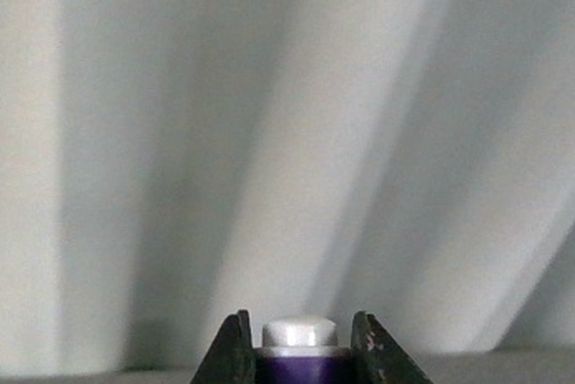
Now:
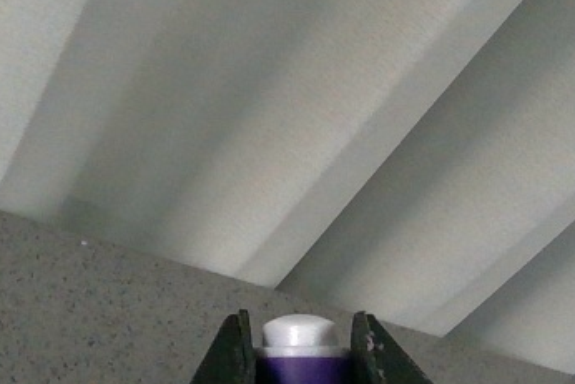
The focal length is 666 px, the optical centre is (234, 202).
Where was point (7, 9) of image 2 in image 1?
[281, 240]
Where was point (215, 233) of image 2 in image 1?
[446, 322]
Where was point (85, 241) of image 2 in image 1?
hidden
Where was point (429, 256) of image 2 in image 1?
out of view
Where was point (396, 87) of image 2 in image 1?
out of view
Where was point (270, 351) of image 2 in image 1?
on the gripper
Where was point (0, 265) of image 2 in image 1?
out of view
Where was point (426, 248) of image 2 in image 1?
out of view
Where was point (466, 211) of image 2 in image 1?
out of view
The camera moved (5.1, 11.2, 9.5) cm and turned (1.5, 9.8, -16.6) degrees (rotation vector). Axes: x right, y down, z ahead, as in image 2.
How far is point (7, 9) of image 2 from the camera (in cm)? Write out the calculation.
Same point in image 1: (281, 240)
Lens distortion: small
Corrected for the turn = (281, 240) rotated by (-1.5, -9.8, 16.6) degrees = (153, 253)
Parallax in y = 253 - 9 = 244 px
Pixels from centre = 253 - 202 = 51 px
Depth = (focal length · move down - pixels from centre · move ahead) / parallax = (666 · 11.2 - 51 · 9.5) / 244 = (7459.2 - 484.5) / 244 = 6974.7 / 244 = 28.6 cm
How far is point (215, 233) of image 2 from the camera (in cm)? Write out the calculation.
Same point in image 1: (446, 322)
Lens distortion: small
Corrected for the turn = (446, 322) rotated by (-1.5, -9.8, 16.6) degrees = (285, 374)
Parallax in y = 374 - 233 = 141 px
Pixels from centre = 374 - 202 = 172 px
Depth = (focal length · move down - pixels from centre · move ahead) / parallax = (666 · 11.2 - 172 · 9.5) / 141 = (7459.2 - 1634) / 141 = 5825.2 / 141 = 41.3 cm
